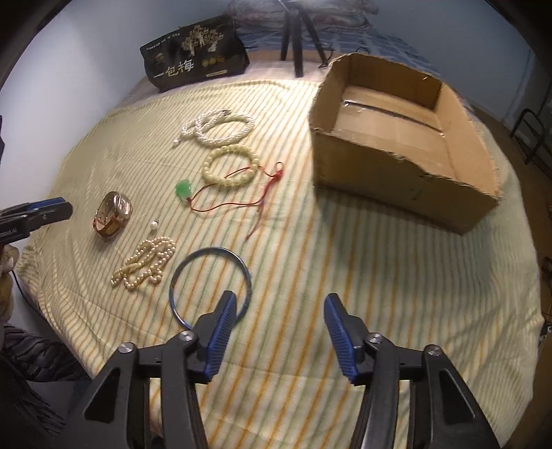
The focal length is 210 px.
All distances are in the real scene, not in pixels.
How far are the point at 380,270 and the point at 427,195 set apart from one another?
68mm

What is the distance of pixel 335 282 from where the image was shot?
14.7cm

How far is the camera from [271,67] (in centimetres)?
34.1

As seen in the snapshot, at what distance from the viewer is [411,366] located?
0.199 ft

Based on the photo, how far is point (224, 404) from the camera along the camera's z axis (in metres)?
0.12

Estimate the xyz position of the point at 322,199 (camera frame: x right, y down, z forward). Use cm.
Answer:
(3.8, -3.4, 17.7)

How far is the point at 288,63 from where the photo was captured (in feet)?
1.14

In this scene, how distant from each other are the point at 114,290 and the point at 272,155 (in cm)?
21.4

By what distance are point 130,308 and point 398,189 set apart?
0.807ft

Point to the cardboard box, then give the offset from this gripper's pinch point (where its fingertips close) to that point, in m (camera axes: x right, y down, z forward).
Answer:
(403, 179), offset (0.085, -0.078, -0.006)

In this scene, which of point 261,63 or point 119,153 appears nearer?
point 119,153

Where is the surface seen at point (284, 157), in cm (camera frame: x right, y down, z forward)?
(0.7, -8.3, 20.3)

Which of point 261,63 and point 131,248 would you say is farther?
point 261,63

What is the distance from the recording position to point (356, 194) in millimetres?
175

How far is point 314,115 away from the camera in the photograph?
14.4 centimetres

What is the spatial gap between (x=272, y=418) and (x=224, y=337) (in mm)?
84

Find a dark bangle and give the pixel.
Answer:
(210, 286)

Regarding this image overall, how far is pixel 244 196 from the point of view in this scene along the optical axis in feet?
0.62

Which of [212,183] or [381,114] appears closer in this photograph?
[212,183]
